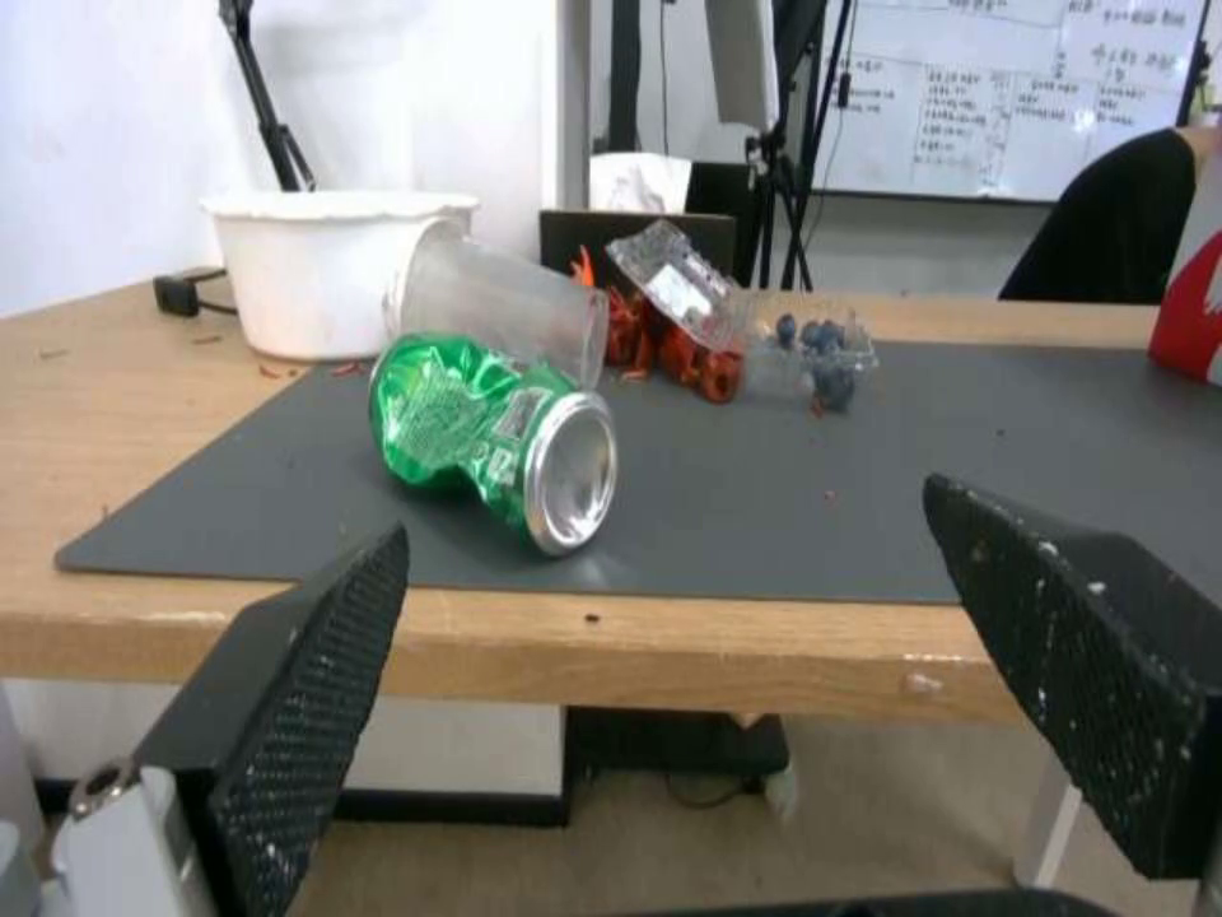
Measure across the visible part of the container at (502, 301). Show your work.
True span: about 14.6 cm
Edge pixels: (400, 273), (606, 330)
Span in pixels = sqrt((606 - 400)^2 + (330 - 273)^2) = 214 px
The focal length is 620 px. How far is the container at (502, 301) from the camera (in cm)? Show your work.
Depth = focal length * true span / span in pixels = 620 * 14.6 / 214 = 42.3 cm
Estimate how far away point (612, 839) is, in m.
1.13
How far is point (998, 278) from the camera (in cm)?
273.6
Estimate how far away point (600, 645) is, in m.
0.23
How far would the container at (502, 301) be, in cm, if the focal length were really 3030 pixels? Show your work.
Depth = focal length * true span / span in pixels = 3030 * 14.6 / 214 = 206.7 cm
